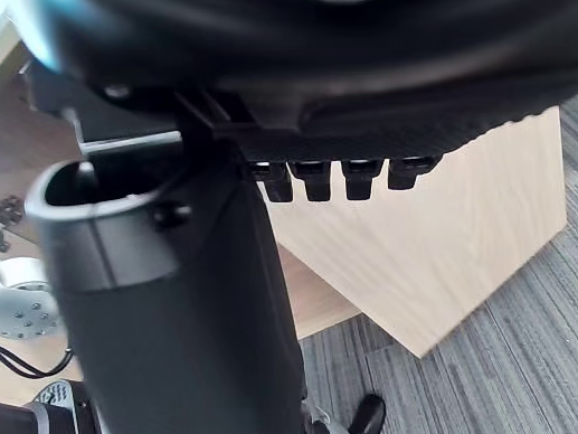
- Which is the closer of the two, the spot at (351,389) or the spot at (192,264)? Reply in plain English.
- Between the spot at (351,389) and the spot at (192,264), the lens is nearest to the spot at (192,264).
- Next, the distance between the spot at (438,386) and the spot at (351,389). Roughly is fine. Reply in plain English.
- The distance separating the spot at (438,386) and the spot at (351,389) is roughly 0.22 meters.
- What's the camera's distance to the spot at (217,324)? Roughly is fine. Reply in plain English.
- From the viewpoint of this photo, the spot at (217,324) is 0.07 meters away.
